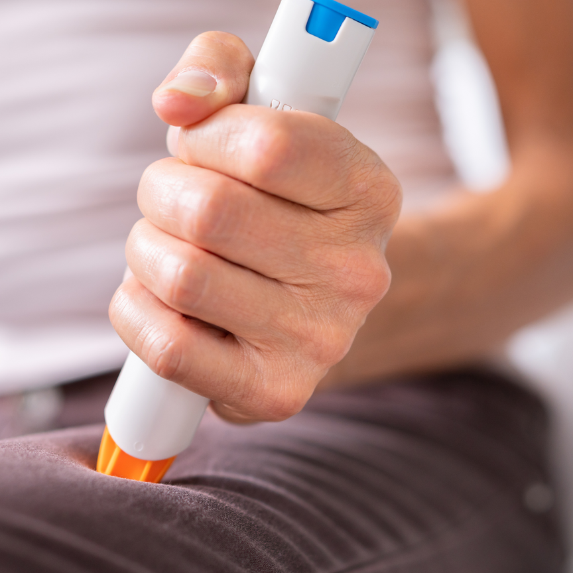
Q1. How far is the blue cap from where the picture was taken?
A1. Roughly 290 millimetres.

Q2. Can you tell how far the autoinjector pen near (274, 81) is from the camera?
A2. Somewhere near 296 millimetres.

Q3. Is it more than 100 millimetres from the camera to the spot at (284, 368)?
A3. yes

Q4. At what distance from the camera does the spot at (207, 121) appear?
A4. The depth is 293 millimetres.

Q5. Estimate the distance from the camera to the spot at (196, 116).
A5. Around 292 millimetres.

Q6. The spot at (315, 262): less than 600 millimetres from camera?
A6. yes

